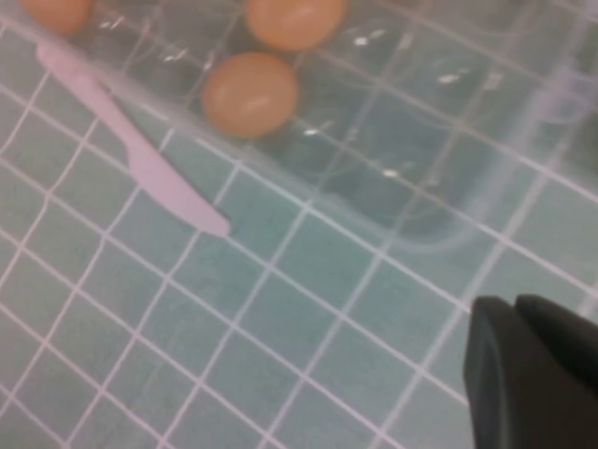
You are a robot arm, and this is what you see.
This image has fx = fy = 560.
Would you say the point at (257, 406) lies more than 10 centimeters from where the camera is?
yes

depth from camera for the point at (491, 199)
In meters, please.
about 0.292 meters

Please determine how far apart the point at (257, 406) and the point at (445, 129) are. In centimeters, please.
about 18.2 centimeters

